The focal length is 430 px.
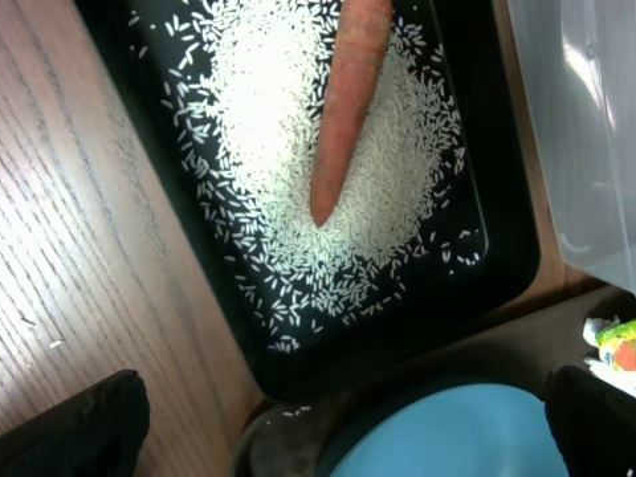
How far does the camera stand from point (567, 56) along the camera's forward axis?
232 millimetres

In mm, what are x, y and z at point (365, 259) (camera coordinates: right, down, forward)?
(30, 13, 273)

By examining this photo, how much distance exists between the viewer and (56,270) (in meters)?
0.234

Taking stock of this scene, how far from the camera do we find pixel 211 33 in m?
0.222

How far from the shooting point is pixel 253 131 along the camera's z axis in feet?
0.781

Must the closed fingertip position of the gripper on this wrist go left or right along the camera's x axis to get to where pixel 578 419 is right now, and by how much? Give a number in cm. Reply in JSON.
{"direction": "right", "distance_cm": 4.6}

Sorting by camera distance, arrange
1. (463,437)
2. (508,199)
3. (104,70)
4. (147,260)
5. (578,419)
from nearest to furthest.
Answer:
(578,419) → (104,70) → (147,260) → (508,199) → (463,437)

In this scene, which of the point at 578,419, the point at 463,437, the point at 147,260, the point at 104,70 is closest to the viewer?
the point at 578,419

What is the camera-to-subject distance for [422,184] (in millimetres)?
270

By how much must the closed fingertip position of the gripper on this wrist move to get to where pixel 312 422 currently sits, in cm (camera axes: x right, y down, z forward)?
(-0.9, 9.2, 20.0)

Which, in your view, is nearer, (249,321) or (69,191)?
(69,191)

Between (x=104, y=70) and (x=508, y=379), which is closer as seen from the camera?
(x=104, y=70)

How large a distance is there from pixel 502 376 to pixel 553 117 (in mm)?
197

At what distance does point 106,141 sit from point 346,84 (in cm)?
12.6

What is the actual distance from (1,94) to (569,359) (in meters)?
0.416

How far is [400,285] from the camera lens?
284mm

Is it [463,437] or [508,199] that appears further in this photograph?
[463,437]

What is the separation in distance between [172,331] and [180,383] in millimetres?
35

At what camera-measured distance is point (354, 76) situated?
8.70 inches

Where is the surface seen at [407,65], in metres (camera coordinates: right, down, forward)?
(0.053, -0.101, 0.249)

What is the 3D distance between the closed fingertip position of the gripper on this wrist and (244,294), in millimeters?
171

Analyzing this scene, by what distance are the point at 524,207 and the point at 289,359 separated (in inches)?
6.92

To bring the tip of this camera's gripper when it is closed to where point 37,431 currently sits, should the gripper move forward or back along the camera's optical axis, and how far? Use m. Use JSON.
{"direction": "back", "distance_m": 0.027}

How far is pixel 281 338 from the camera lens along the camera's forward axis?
0.272 meters

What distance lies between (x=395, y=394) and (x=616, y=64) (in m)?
0.242

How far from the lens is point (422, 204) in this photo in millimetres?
273

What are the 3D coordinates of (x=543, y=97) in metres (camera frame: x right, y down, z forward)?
(0.143, -0.089, 0.262)
